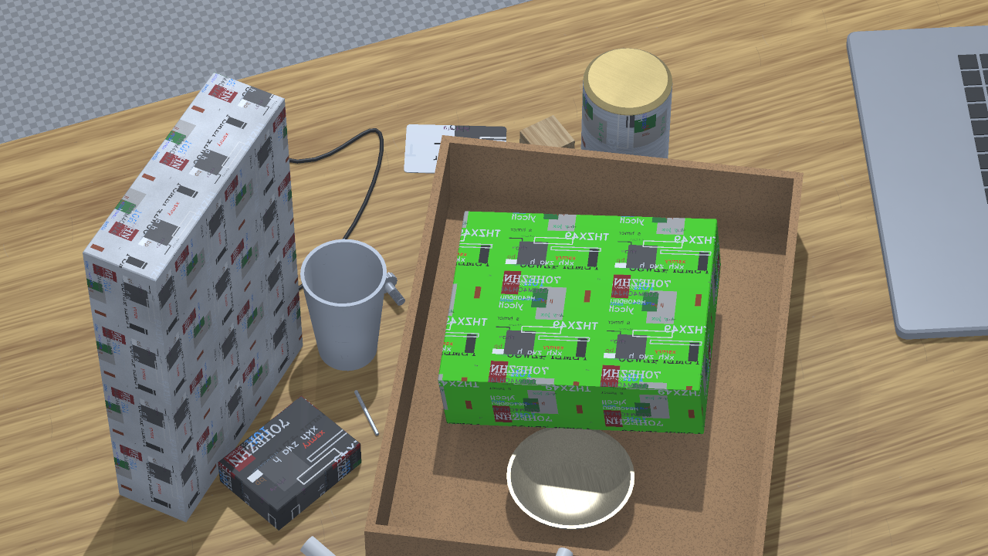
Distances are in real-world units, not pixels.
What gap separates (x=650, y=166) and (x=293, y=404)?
0.360 m

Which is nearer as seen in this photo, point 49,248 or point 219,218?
point 219,218

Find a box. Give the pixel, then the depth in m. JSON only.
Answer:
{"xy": [581, 322], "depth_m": 2.643}

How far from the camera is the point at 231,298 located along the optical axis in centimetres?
255.4

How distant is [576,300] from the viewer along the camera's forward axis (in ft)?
8.717

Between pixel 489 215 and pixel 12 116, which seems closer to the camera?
pixel 489 215

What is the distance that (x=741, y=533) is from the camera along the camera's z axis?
2.628 meters

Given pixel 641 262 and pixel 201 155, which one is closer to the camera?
pixel 201 155

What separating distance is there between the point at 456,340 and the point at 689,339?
18.3 cm

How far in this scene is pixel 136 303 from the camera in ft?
7.988

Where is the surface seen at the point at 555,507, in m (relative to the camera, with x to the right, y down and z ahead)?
(0.048, 0.180, 2.638)

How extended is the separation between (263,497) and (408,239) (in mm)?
303

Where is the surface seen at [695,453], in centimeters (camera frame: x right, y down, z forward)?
(16.0, 14.0, 267.5)

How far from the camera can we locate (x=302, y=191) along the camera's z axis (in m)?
2.849

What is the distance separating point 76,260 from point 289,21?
3.663 feet

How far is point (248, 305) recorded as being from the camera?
259.3 centimetres

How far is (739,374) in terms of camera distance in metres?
2.725

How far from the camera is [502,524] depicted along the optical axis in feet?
8.638
